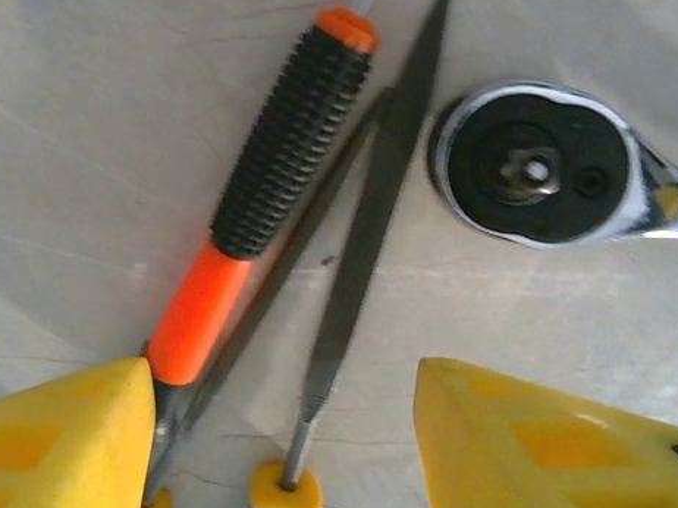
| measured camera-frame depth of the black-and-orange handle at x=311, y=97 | 9 centimeters |
